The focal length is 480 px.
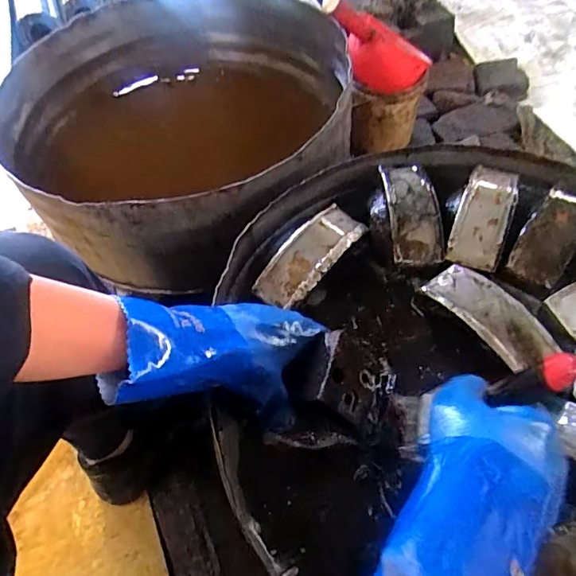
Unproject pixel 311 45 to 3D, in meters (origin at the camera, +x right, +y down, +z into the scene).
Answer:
(0.044, -0.459, 0.906)

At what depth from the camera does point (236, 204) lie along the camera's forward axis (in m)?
0.63

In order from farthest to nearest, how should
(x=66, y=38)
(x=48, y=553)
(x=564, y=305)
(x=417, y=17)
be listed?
(x=417, y=17)
(x=66, y=38)
(x=48, y=553)
(x=564, y=305)

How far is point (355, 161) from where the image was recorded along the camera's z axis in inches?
24.41

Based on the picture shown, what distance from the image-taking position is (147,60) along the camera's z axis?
927mm

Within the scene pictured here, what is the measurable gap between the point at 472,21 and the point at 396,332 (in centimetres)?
122.7

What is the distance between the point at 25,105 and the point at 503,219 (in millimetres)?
835

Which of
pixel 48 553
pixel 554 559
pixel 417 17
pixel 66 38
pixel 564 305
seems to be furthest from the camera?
pixel 417 17

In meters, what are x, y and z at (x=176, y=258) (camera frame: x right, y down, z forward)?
(-0.157, -0.042, 0.673)

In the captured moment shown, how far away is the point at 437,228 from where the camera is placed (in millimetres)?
555

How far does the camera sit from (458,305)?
0.50 m

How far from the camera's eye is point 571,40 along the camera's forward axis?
1.30 metres

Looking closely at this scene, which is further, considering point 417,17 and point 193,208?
point 417,17

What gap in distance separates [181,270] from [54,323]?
36.0 centimetres

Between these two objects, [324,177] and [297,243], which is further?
[324,177]

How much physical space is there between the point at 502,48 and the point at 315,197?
3.304ft

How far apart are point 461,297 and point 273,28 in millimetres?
661

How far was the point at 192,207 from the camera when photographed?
0.61 metres

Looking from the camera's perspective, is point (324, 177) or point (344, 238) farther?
point (324, 177)

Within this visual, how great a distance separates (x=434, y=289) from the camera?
523 mm

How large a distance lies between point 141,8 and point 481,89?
0.80 m

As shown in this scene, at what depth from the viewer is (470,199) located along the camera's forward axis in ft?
1.87

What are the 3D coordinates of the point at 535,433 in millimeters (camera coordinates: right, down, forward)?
(154, 91, 299)
